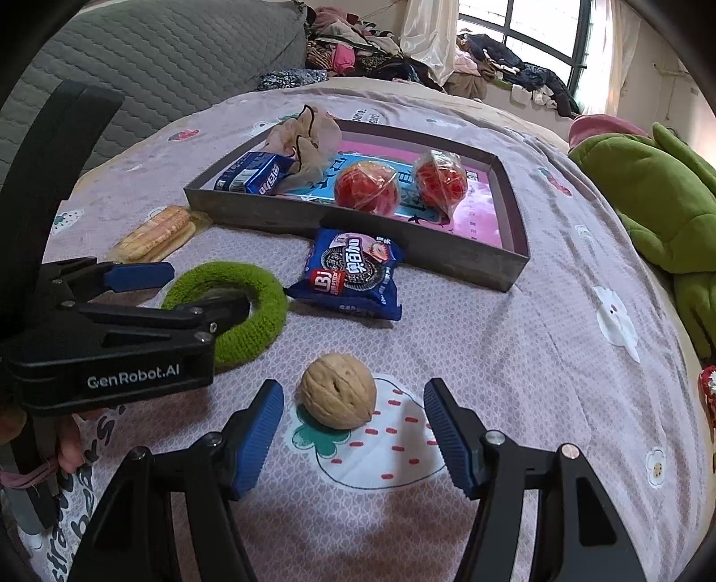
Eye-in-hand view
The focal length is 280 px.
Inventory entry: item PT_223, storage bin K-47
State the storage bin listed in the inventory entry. K-47
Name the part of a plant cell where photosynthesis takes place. The chloroplast
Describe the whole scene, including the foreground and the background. Black gripper jaws with blue pads reach over a patterned bedspread, with a walnut between them. Beyond it are a blue snack packet, a fuzzy green ring, a wrapped pastry-like item and a shallow tray holding red wrapped items. A green plush toy lies to the right, and clothes are piled near a bright window at the back.
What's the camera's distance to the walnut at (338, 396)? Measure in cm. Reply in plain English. That's 10.7 centimetres.
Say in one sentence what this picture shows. A gripper is positioned around a walnut on a bed, with packaged snacks, a tray and other small items nearby.
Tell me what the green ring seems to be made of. Fuzzy fabric or yarn
